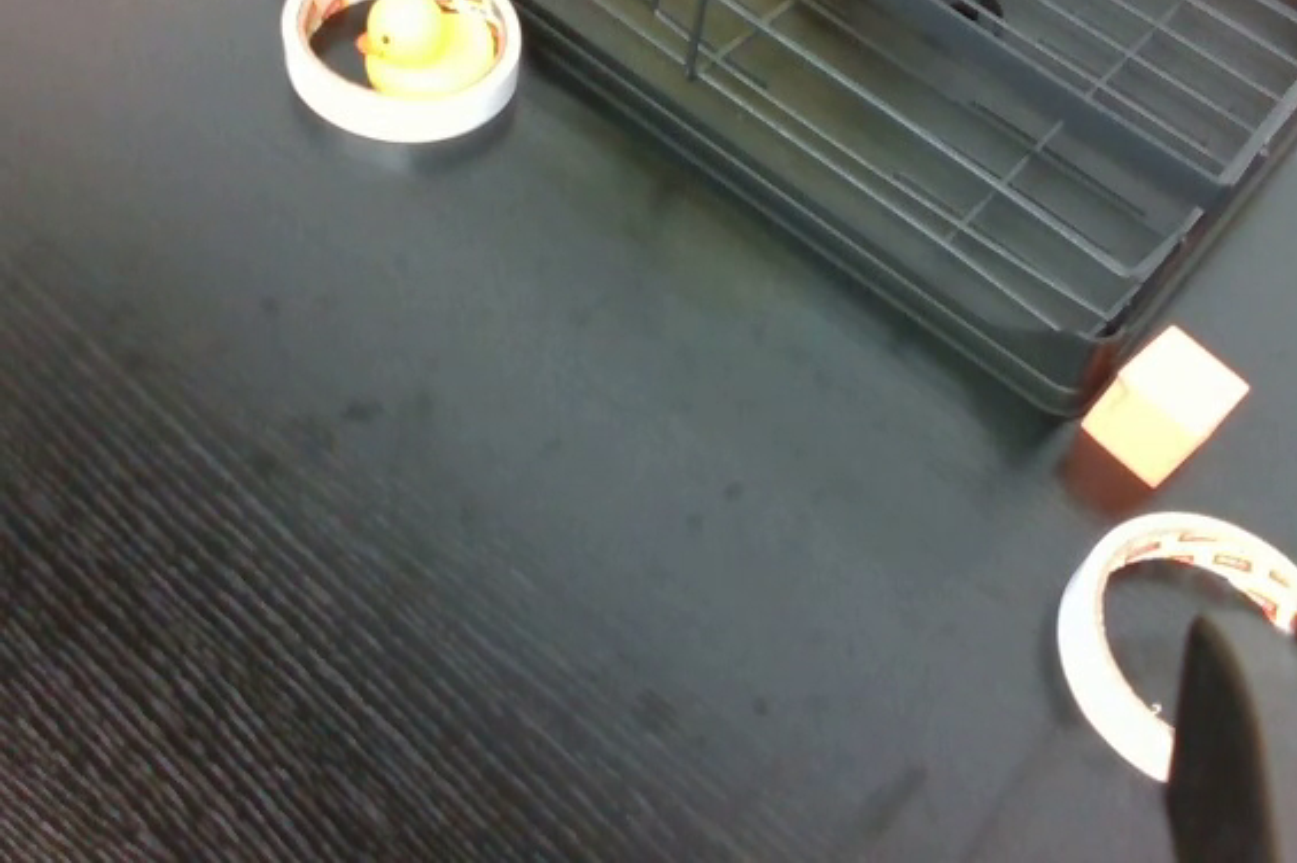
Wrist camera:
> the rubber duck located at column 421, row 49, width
The real width of the rubber duck located at column 421, row 49 is roughly 1.8 inches.
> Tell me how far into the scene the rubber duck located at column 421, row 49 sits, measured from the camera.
The scene depth at the rubber duck located at column 421, row 49 is 21.4 inches.
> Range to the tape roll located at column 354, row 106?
The camera's distance to the tape roll located at column 354, row 106 comes out to 21.3 inches.
